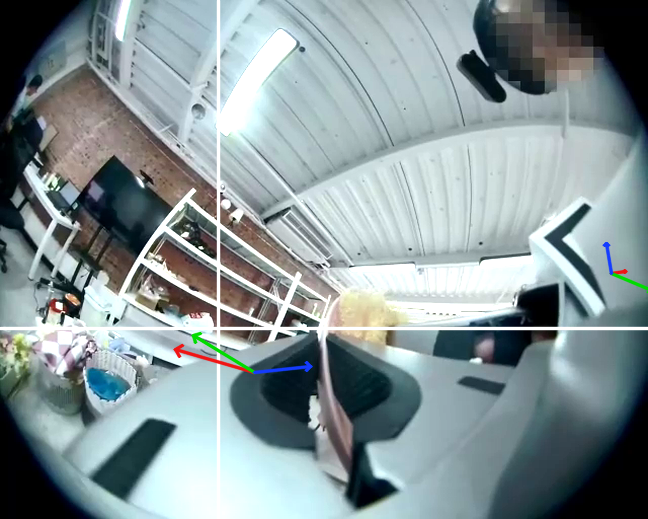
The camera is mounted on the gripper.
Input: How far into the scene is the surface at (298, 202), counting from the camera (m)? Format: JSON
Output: {"result_m": 2.06}
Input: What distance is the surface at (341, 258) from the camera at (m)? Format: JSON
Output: {"result_m": 3.46}
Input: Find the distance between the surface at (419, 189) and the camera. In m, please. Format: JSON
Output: {"result_m": 1.52}
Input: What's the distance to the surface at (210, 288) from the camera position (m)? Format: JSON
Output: {"result_m": 2.04}
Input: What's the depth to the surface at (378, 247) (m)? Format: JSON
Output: {"result_m": 2.71}
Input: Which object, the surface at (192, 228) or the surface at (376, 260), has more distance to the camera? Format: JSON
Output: {"result": "surface at (376, 260)"}
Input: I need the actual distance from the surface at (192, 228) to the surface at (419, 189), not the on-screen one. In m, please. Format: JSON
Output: {"result_m": 2.75}
